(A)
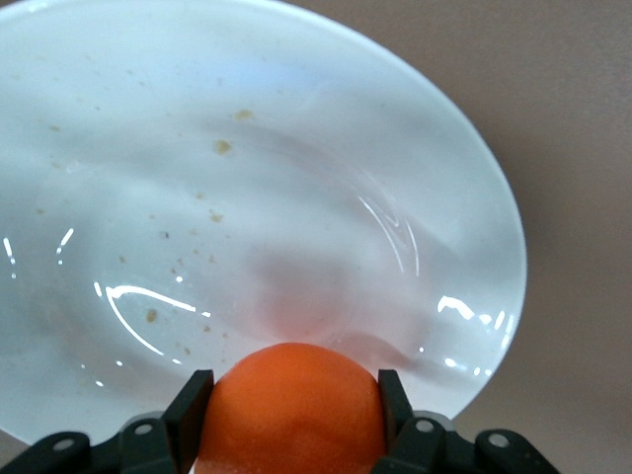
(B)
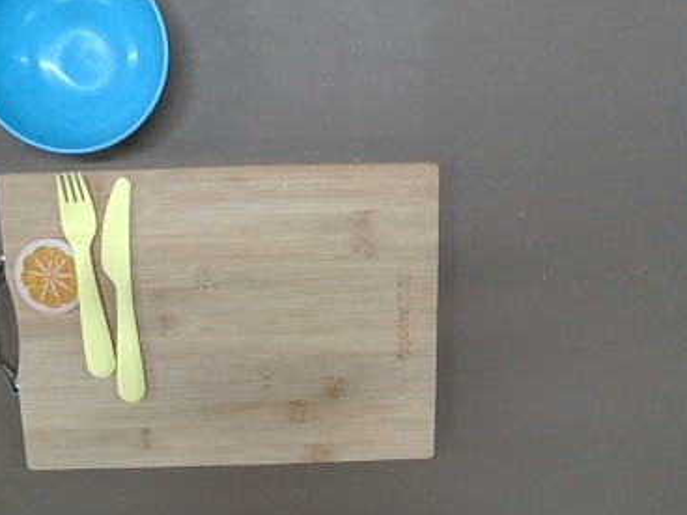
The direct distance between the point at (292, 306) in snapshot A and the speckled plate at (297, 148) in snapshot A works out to 7.5 centimeters.
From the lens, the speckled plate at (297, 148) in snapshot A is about 13.8 centimeters away.
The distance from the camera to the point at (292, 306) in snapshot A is 17.7 centimeters.
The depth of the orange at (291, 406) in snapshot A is 12.4 centimeters.
